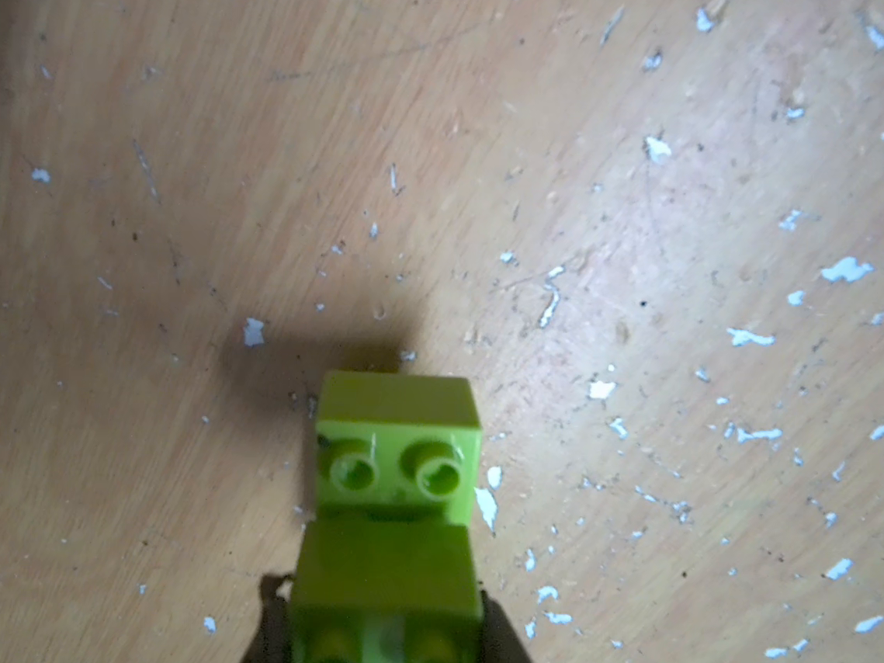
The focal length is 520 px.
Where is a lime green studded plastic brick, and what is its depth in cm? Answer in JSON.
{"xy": [394, 425], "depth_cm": 9.3}
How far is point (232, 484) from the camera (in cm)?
14.7
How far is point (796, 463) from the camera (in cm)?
14.5
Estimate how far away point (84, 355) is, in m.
0.131
